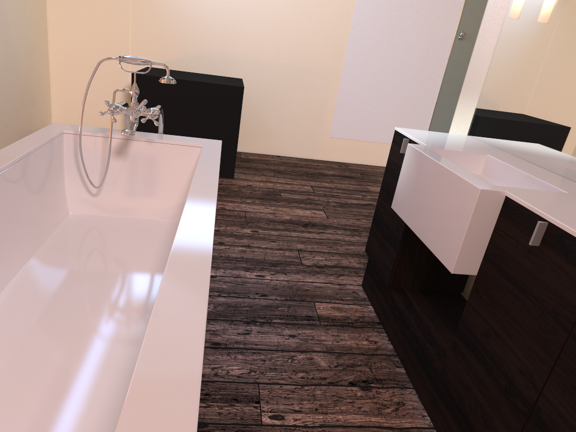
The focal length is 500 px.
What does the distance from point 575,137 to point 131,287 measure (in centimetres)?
159

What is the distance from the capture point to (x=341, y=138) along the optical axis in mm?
5383

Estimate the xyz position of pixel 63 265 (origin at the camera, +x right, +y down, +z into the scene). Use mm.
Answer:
(-827, 108, 1838)

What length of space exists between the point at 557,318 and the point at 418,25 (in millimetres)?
4556

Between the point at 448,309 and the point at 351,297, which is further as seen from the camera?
the point at 351,297

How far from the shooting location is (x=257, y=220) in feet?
11.2

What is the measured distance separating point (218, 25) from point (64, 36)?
1450 millimetres

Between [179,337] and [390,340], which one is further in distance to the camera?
[390,340]

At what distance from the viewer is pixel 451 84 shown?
5013 mm

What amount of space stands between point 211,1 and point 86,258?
3.66 metres

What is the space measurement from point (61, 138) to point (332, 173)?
3.08 m

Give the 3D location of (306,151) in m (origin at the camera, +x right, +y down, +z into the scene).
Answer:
(0.20, -0.92, 5.41)

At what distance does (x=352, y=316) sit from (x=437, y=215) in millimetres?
886

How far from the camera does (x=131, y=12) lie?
15.4 feet

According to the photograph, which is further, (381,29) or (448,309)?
(381,29)

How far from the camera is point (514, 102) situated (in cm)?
203

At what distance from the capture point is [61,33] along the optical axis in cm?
470

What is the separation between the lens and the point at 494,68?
2217 millimetres

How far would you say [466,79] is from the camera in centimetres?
249

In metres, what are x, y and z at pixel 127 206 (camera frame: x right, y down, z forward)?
(-0.76, -0.14, 2.36)

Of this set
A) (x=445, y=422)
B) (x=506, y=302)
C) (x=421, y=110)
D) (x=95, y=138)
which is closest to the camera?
(x=506, y=302)

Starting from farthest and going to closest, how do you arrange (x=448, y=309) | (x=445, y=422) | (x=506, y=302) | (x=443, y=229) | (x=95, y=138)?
1. (x=95, y=138)
2. (x=448, y=309)
3. (x=445, y=422)
4. (x=443, y=229)
5. (x=506, y=302)

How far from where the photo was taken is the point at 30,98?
14.4 ft
